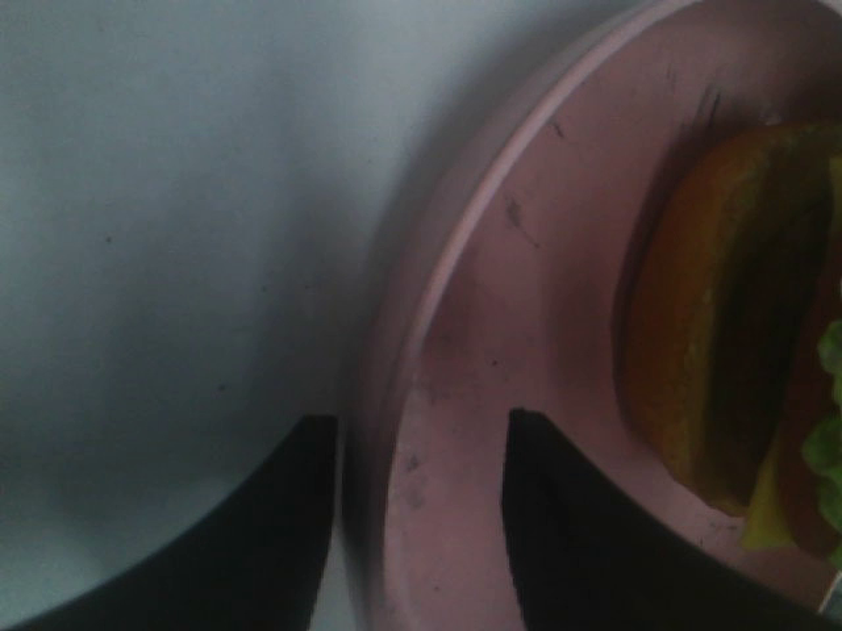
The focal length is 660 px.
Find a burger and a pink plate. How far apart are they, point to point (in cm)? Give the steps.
Burger: at (729, 375), depth ≈ 15.0 cm
Pink plate: at (495, 322), depth ≈ 14.5 cm
Offset across the image ≈ 5.5 cm
Depth offset = 15.0 − 14.5 = 0.5 cm
Distance = √(offset across the image² + depth offset²) = √(5.5² + 0.5²) = 5.5 cm
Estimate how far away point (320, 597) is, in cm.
14.2
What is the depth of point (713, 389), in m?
0.153
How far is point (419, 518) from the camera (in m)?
0.144
